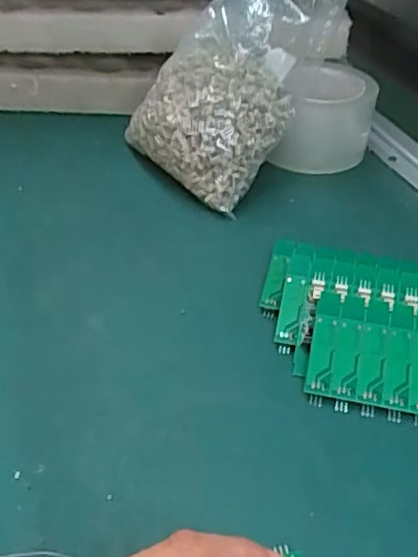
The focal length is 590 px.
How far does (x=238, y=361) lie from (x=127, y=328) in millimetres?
73

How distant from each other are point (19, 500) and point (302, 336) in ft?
0.562

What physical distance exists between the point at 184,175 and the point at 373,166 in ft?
0.594

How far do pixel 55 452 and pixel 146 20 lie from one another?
391mm

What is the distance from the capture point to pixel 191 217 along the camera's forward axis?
45.0 centimetres

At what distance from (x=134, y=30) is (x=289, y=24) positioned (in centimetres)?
16.4

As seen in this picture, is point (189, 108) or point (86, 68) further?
point (86, 68)

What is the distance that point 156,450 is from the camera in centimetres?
29.5

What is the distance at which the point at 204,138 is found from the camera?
44.1cm

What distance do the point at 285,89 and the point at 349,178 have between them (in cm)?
10.0

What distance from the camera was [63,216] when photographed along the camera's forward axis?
45.7cm

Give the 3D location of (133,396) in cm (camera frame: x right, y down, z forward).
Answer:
(-4.1, 6.4, 32.5)

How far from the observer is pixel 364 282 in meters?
0.358

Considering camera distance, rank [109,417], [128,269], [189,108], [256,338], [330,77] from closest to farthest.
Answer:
[109,417], [256,338], [128,269], [189,108], [330,77]

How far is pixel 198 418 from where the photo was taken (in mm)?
310

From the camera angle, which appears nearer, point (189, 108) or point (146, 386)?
point (146, 386)

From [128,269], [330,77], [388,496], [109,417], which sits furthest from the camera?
[330,77]

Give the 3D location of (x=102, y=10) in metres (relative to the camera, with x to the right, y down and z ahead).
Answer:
(-0.095, -0.240, 0.532)

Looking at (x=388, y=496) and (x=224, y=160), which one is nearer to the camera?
(x=388, y=496)

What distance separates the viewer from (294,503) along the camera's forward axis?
0.274 m

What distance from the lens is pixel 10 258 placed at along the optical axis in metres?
0.414

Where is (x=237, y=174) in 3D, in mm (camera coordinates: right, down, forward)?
(22, -80, 452)

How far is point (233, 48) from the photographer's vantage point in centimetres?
45.4
